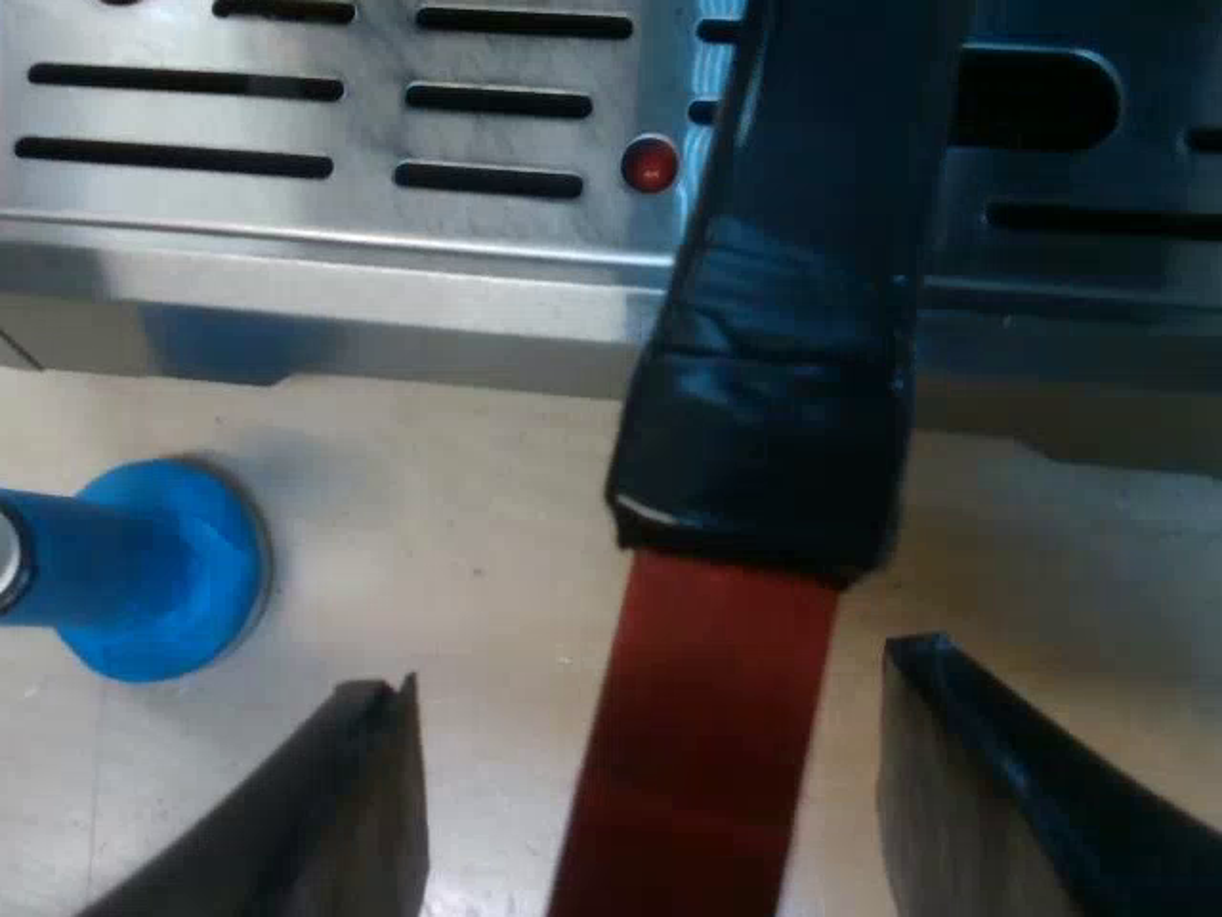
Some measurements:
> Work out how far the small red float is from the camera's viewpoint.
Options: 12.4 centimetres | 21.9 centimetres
21.9 centimetres
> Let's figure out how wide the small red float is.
1.1 centimetres
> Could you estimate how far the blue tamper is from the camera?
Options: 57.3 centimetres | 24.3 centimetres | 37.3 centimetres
24.3 centimetres
